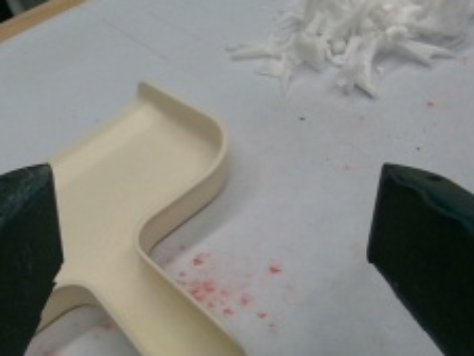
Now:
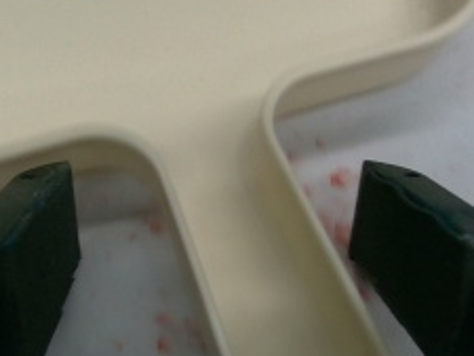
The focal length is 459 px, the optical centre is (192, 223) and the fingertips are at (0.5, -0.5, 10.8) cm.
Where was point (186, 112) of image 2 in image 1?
[104, 261]
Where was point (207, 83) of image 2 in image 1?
[111, 242]
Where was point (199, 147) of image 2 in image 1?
[115, 276]
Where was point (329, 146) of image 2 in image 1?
[188, 246]
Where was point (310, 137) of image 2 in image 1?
[177, 246]
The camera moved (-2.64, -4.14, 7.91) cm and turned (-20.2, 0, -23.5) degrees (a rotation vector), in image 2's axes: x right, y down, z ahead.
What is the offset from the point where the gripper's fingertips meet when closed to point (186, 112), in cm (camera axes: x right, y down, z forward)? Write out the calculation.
In image 1: (104, 261)
Lens distortion: small
Without the rotation = (104, 261) rotated by (20.2, 0, 23.5) degrees = (126, 60)
Parallax in x = 126 - 186 = -60 px
Pixels from centre = 126 - 192 = -66 px
Depth = (focal length * move right - pixels from centre * move ahead) / parallax = (459 * (-2.64) - (-66) * 7.91) / (-60) = (-1211.76 - (-522.06)) / (-60) = -689.7 / (-60) = 11.5 cm
Right of the camera = (x - centre x) * depth / focal length = (186 - 192) * 11.5 / 459 = -0.2 cm
Down from the camera = (y - centre y) * depth / focal length = (112 - 223) * 11.5 / 459 = -2.8 cm
From the fingertips = (right, down, depth) - fingertips = (-0.2, -2.8, 11.5) - (0.5, -0.5, 10.8) = (-0.7, -2.3, 0.7) cm
Between the fingers? no
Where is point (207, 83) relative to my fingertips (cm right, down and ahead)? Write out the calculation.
In image 1: (111, 242)
Lens distortion: small
Without the rotation = (111, 242) rotated by (20.2, 0, 23.5) degrees = (140, 43)
Parallax in x = 140 - 207 = -67 px
Pixels from centre = 140 - 192 = -52 px
Depth = (focal length * move right - pixels from centre * move ahead) / parallax = (459 * (-2.64) - (-52) * 7.91) / (-67) = (-1211.76 - (-411.32)) / (-67) = -800.44 / (-67) = 11.9 cm
Right of the camera = (x - centre x) * depth / focal length = (207 - 192) * 11.9 / 459 = 0.4 cm
Down from the camera = (y - centre y) * depth / focal length = (83 - 223) * 11.9 / 459 = -3.6 cm
From the fingertips = (right, down, depth) - fingertips = (0.4, -3.6, 11.9) - (0.5, -0.5, 10.8) = (-0.1, -3.1, 1.1) cm
Between the fingers? no
